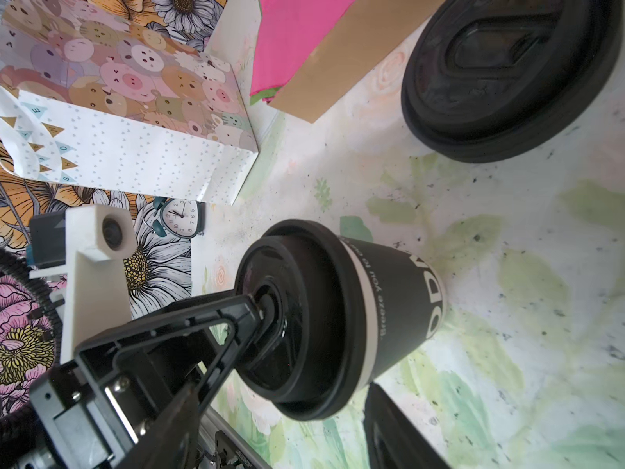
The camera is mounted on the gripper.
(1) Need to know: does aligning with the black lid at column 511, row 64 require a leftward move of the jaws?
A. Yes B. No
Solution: B.
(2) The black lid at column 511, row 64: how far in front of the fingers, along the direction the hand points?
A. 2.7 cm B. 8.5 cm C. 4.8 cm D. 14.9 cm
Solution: B.
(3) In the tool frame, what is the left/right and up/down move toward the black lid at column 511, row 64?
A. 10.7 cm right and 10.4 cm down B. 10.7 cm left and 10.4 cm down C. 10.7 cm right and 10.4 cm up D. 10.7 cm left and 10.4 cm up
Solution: C.
